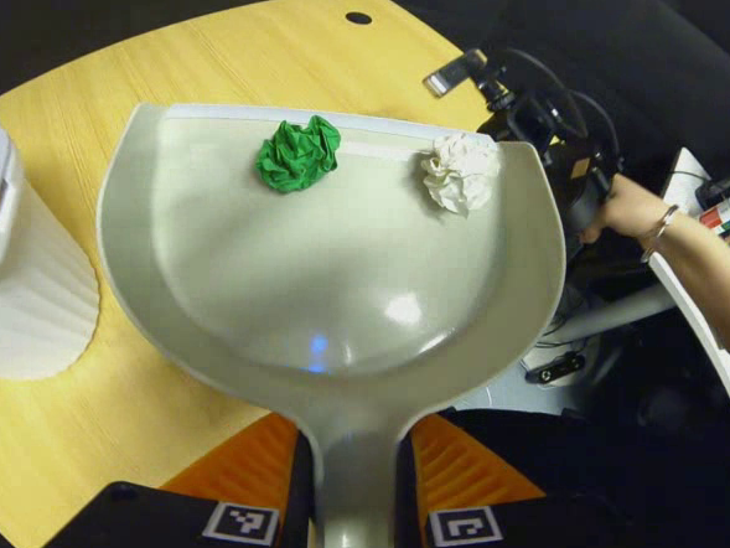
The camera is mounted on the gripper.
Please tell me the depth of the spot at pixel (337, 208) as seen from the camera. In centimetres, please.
16.0 centimetres

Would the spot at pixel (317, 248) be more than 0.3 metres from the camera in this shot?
No

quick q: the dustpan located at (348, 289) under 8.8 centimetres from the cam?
No

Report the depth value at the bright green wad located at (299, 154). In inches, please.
5.9 inches

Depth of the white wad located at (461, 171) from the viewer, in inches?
6.3 inches

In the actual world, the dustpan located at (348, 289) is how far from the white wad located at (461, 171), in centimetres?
7.4 centimetres

